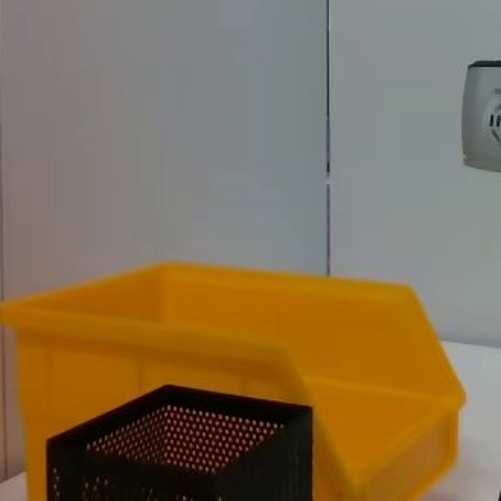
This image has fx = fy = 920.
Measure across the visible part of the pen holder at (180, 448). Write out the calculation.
Real span ≈ 9.6 cm
Edges: (47, 443), (312, 443)
Span in the image = 312 - 47 = 265 px
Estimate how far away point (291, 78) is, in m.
0.88
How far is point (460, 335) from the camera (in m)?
0.90
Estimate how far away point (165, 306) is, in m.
0.61
